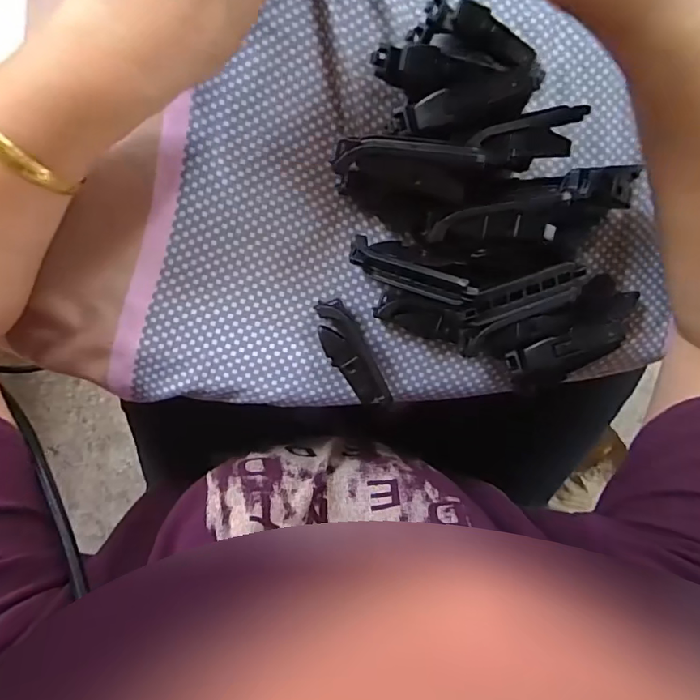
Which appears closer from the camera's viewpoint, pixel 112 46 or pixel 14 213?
pixel 112 46

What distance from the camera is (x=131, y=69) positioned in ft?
0.661

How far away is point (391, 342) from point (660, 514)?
164mm

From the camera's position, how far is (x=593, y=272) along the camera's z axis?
0.304m

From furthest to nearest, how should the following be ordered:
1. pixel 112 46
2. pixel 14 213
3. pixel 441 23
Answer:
pixel 441 23 → pixel 14 213 → pixel 112 46

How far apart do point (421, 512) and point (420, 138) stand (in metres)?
0.209

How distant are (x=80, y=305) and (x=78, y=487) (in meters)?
0.978

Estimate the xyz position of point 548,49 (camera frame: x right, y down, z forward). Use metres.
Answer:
(0.113, -0.171, 0.283)

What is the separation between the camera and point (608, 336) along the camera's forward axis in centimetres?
26.7

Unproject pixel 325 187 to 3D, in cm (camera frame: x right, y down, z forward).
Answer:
(-1.4, -9.2, 28.2)

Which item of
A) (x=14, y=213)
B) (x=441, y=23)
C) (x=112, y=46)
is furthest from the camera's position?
(x=441, y=23)

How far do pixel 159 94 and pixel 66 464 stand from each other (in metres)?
1.082

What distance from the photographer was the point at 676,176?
24.3cm

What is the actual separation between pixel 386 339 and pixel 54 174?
0.185 meters

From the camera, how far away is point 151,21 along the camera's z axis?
0.198 metres

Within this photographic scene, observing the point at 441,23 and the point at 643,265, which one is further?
the point at 643,265

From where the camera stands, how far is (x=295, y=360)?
292 millimetres

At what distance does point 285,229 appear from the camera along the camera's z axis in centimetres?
28.3

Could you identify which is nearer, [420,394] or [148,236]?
[148,236]

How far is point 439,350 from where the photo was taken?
0.991 feet

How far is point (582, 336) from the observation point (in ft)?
0.880

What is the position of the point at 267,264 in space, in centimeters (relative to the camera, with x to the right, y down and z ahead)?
(-4.7, -4.9, 28.3)

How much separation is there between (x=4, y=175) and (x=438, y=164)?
0.189m
